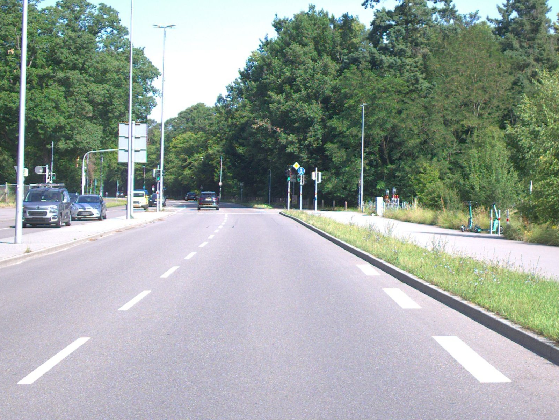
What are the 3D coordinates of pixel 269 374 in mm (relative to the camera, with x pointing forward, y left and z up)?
(10087, 81, -1375)

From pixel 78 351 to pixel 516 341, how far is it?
4419 mm

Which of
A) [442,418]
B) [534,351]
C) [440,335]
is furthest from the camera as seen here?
[440,335]

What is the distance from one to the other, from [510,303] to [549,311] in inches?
35.2

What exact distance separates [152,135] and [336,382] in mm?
55500

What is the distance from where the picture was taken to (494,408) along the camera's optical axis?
8.46 m

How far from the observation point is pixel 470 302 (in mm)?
15227

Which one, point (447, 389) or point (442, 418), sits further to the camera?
point (447, 389)

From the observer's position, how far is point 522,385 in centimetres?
949

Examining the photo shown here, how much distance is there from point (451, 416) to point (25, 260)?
64.4 ft

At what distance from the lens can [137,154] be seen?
64.4m

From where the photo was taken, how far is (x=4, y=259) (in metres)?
25.5

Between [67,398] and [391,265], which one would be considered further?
[391,265]

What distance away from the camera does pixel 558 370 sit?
10.3 metres

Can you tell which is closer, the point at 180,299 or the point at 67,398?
the point at 67,398

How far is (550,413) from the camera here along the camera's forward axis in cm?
822

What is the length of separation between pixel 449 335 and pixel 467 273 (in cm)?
659

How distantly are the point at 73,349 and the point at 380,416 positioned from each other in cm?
447

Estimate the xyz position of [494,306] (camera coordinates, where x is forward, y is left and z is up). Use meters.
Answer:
(14.11, -2.54, -1.14)

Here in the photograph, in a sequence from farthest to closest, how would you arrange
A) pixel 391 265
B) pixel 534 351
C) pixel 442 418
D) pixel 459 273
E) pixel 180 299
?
1. pixel 391 265
2. pixel 459 273
3. pixel 180 299
4. pixel 534 351
5. pixel 442 418

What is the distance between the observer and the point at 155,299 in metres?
17.2

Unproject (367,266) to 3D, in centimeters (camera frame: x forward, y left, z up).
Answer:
(2372, -175, -112)

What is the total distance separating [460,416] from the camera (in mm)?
8211
